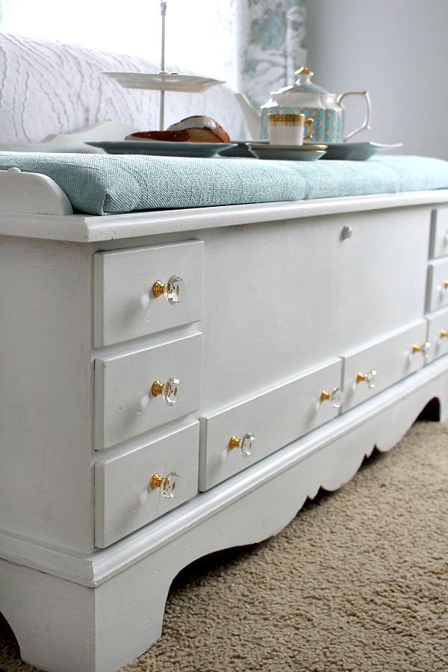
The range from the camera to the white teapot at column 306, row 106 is 2.19m.
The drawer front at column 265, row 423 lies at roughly 1.77m from the camera.
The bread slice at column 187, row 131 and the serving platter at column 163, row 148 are 0.14m apart.
